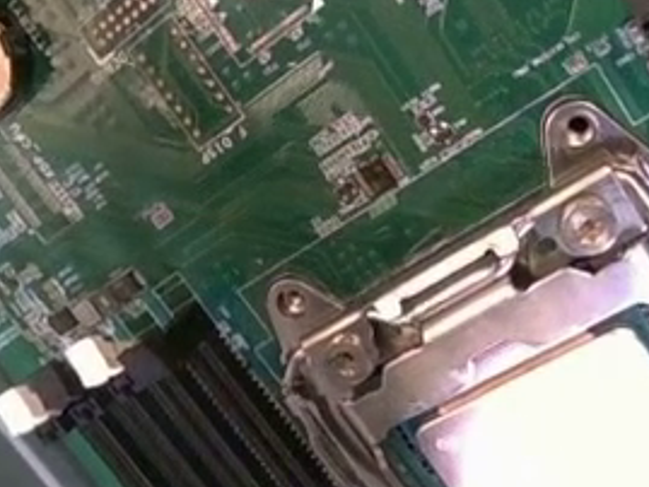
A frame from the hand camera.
Work out how far the cpu near x=582, y=459 is from the spot at pixel x=56, y=413. I need it in inches. Roughly is fine. Around 4in, point to point.
Could you estimate how far the cpu near x=582, y=459 is from the camera? I need it in inches. Roughly is fine. I'd say 6in.
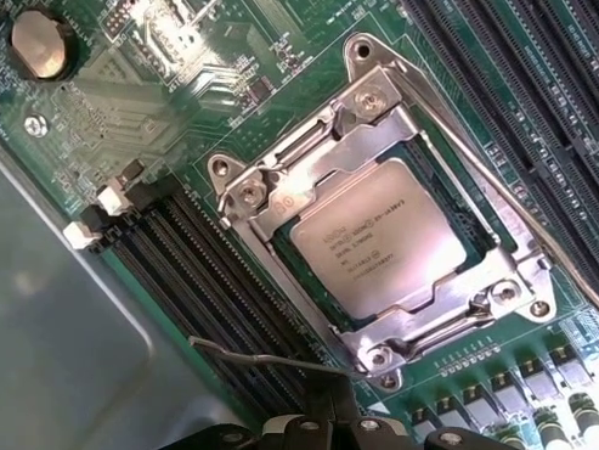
Work out how far the cpu cover near x=263, y=196 is from the spot at pixel x=219, y=319. I need it in inches. Roughly is fine. Around 2in, point to point.
Could you estimate how far the spot at pixel x=219, y=319 is from the camera? I need it in inches. Roughly is fine. I'd say 7in.
